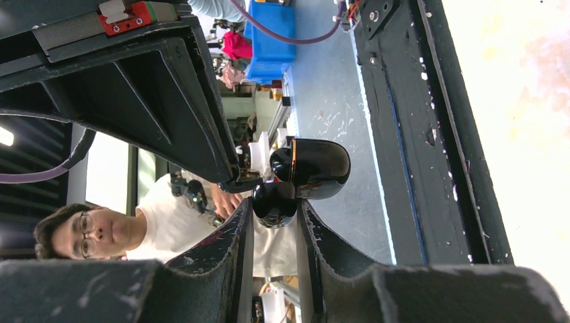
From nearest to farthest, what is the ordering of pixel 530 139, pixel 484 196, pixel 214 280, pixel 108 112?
pixel 214 280, pixel 108 112, pixel 530 139, pixel 484 196

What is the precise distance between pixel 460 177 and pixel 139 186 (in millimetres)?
4591

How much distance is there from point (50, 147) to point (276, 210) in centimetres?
397.6

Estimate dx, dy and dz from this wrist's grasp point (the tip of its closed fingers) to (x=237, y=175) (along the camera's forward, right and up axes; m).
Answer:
(0.018, -0.023, 0.013)

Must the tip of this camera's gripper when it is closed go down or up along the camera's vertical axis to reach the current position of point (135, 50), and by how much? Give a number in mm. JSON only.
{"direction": "up", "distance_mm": 65}

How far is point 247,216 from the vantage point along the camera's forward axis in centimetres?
11.3

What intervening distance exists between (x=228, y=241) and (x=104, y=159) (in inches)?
173.57

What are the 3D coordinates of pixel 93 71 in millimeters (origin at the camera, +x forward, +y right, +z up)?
(130, -87, 41)

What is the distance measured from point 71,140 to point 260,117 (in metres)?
2.546

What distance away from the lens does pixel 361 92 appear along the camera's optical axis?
1.415 feet

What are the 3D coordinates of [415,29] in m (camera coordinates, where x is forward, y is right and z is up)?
(0.314, 0.142, 0.146)

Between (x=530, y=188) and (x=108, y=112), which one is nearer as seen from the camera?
(x=108, y=112)

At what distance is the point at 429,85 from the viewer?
29.9 cm

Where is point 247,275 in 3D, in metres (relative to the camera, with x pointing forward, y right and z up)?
(0.102, -0.013, -0.039)

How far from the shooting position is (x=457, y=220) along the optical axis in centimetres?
27.3

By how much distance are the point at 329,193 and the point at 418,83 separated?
9.08 inches

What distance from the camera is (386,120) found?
0.372 meters

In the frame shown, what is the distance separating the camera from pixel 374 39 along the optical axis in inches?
15.37

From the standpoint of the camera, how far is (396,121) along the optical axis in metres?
0.354

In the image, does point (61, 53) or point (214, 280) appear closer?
point (214, 280)

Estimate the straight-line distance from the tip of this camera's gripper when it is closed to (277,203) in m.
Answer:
0.021

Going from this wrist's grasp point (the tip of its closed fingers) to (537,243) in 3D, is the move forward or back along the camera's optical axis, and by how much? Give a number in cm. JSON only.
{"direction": "forward", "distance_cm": 5.5}

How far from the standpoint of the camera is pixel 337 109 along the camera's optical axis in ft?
1.701

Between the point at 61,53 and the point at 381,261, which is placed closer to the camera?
the point at 61,53

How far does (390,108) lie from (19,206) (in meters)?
3.554

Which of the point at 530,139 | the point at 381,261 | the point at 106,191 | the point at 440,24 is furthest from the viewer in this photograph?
the point at 106,191

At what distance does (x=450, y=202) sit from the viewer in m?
0.280
